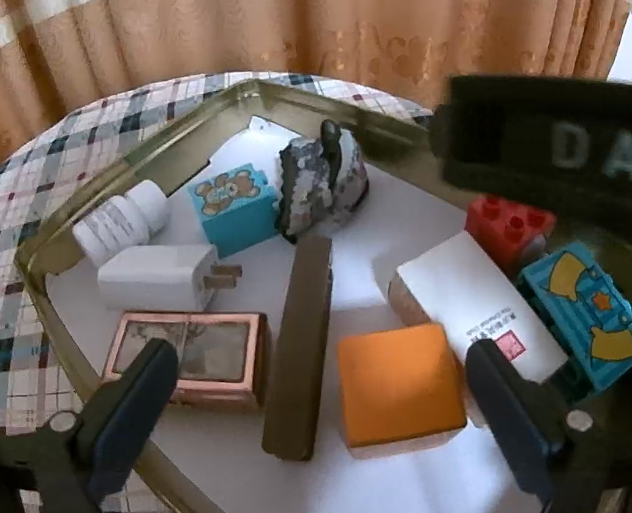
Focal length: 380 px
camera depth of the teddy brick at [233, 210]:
183 millimeters
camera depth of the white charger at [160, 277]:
157 millimeters
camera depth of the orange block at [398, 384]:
115 millimeters
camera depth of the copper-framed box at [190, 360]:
147 millimeters
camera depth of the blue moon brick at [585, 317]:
123 millimeters
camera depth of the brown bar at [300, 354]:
141 millimeters
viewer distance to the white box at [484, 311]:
139 millimeters
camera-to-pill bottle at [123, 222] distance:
185 millimeters
